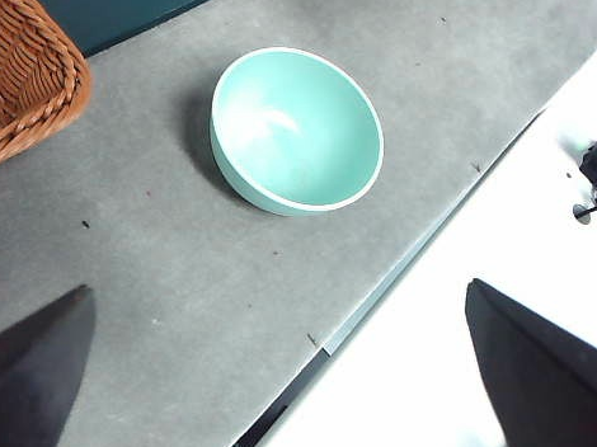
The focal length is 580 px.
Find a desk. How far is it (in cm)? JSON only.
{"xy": [426, 20], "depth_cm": 55.4}
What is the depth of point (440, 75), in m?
0.527
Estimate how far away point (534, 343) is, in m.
0.093
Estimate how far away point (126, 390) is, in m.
0.318
